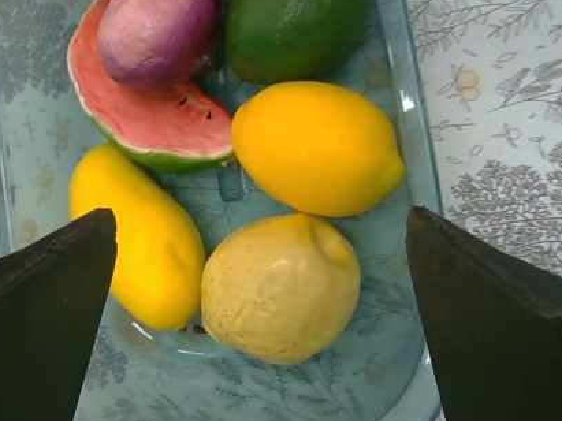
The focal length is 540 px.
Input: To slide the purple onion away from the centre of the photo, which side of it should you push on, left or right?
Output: Right
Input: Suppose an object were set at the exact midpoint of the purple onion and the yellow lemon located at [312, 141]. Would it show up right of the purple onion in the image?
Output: Yes
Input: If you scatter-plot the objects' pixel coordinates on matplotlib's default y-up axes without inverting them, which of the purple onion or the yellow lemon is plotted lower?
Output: The purple onion
